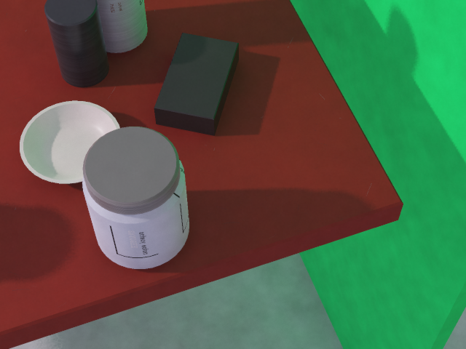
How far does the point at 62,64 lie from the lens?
72.5cm

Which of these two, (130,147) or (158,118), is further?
(158,118)

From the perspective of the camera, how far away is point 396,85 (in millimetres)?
876

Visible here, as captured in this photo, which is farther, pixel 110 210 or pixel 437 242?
pixel 437 242

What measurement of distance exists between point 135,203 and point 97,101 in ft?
0.63

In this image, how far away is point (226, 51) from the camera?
73.5 centimetres

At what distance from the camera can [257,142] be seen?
0.71m

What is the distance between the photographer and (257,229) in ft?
2.18

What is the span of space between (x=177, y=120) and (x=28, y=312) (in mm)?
198

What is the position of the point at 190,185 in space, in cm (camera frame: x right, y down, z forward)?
(-3.5, 0.9, 68.8)

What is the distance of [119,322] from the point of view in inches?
56.11

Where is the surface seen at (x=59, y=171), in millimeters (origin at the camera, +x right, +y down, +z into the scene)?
(-141, -2, 691)

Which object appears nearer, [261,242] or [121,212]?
[121,212]

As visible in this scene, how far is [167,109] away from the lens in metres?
0.70

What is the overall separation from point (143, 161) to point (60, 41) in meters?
0.17

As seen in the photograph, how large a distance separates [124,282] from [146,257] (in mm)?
31

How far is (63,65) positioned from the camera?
72.4 cm
